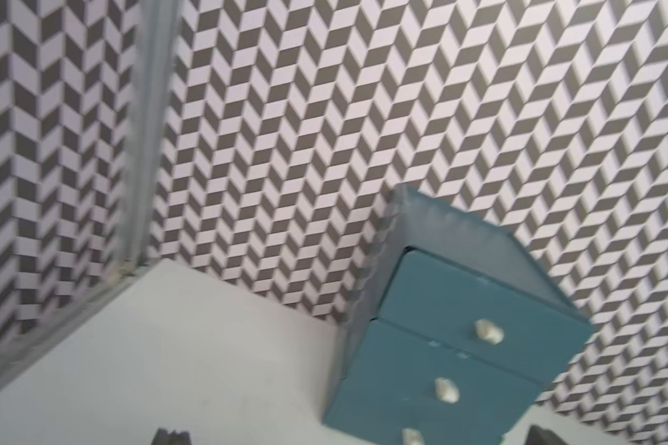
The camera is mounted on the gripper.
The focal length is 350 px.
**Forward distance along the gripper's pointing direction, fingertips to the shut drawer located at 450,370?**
roughly 18.7 centimetres

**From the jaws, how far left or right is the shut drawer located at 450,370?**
11.5 centimetres to the right

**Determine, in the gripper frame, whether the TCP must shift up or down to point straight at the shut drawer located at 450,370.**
down

